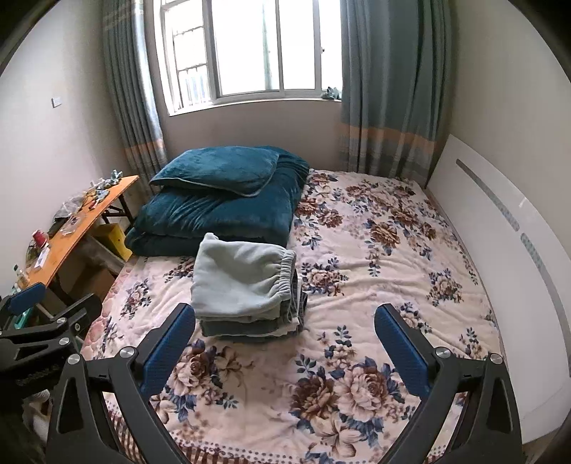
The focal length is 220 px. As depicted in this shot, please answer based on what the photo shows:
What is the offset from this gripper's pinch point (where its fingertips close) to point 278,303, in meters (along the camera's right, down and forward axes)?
(-0.015, 0.148, 0.496)

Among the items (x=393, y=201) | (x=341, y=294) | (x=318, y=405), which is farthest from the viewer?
(x=393, y=201)

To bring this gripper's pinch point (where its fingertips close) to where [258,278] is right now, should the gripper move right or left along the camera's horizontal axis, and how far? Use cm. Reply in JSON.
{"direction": "left", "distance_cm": 8.0}

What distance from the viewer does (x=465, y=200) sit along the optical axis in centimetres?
101.2

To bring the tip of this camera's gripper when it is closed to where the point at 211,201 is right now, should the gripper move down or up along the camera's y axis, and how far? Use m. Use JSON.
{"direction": "up", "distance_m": 0.248}

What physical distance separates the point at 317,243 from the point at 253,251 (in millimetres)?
502

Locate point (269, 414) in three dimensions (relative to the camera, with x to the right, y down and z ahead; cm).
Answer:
(-4.7, 60.6, 58.3)

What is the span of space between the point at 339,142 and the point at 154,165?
6.346 ft

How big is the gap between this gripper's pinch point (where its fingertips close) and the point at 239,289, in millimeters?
586

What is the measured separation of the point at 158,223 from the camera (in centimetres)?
110.8

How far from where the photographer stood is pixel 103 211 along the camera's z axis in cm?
123.5

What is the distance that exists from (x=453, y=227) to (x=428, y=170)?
0.595 metres

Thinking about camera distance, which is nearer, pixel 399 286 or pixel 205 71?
pixel 399 286

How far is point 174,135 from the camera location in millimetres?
1946

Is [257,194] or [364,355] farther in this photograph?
[257,194]

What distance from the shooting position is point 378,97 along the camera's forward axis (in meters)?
1.322

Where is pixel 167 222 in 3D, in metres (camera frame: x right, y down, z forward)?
(-0.649, -0.101, 1.104)

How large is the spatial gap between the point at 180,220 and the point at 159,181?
0.396 meters

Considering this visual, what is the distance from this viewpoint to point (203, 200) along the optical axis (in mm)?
1152

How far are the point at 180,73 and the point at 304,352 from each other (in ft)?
8.704

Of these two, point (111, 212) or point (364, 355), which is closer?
point (364, 355)

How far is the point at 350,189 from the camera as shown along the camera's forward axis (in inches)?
59.12

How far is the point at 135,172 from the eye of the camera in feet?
6.873

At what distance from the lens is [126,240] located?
1214 millimetres

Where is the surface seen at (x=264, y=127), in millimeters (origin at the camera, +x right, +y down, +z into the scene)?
(-165, -1001, 1771)

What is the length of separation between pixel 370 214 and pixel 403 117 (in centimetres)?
92.0

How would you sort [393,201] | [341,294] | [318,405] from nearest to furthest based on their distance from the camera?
[318,405]
[341,294]
[393,201]
